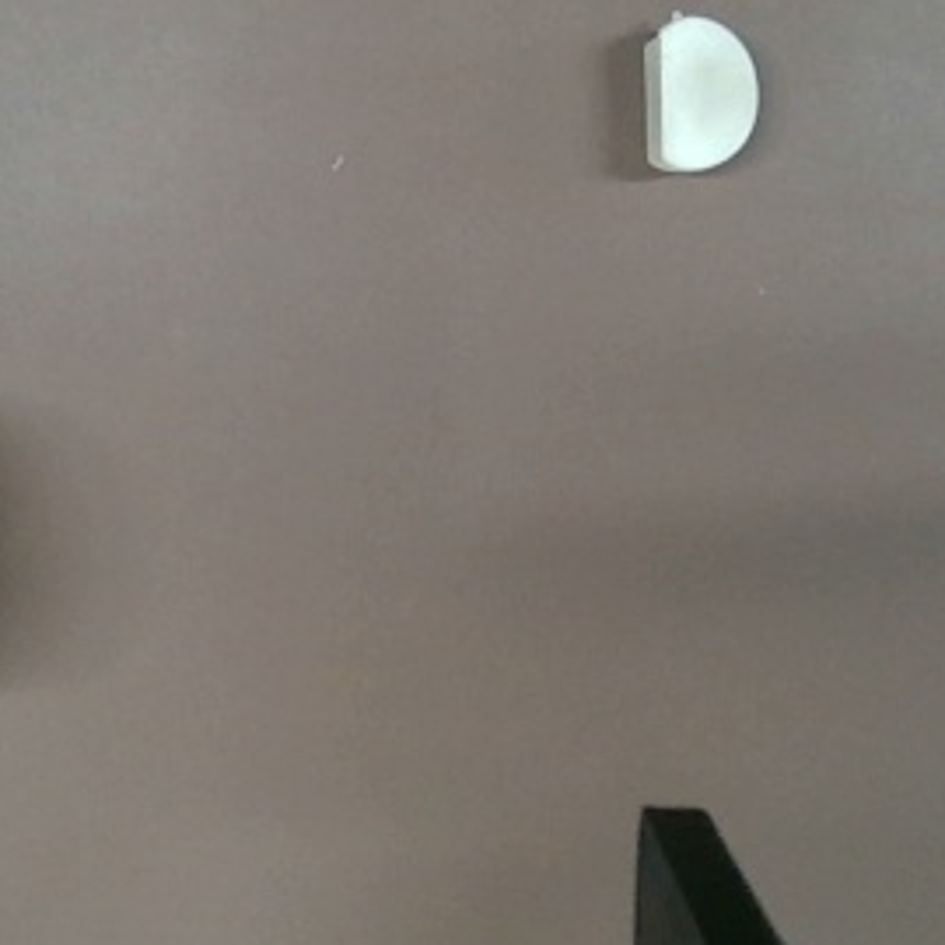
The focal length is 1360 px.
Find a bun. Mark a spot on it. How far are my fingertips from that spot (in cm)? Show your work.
Where the fingertips would meet: at (237, 888), depth ~ 16.4 cm
Bun: at (698, 96), depth ~ 56.4 cm
Ahead = object depth - fingertip depth = 56.4 - 16.4 = 40.0 cm
Right of the fingertips ~ 16.7 cm
Down from the fingertips ~ -17.9 cm
Total distance = sqrt(ahead**2 + right**2 + down**2) = sqrt(40.0**2 + 16.7**2 + (-17.9)**2) = 46.9 cm
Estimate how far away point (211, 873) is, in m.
0.64
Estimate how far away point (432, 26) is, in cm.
59.7
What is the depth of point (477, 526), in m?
0.62
